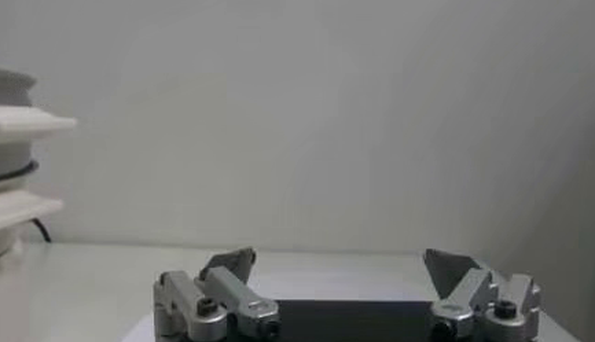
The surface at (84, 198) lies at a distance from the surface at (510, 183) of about 63.4 centimeters.
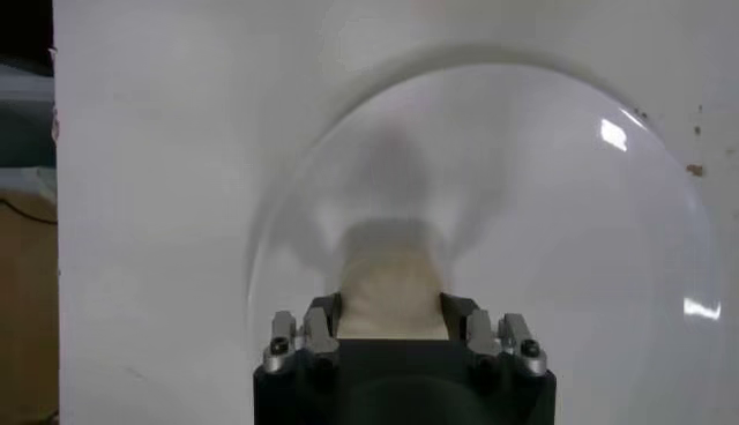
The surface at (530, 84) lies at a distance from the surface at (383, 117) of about 9.9 centimeters.
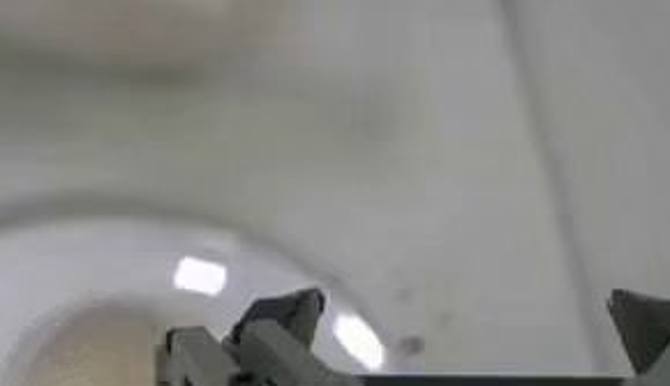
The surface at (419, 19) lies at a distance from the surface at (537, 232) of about 14.8 centimeters.
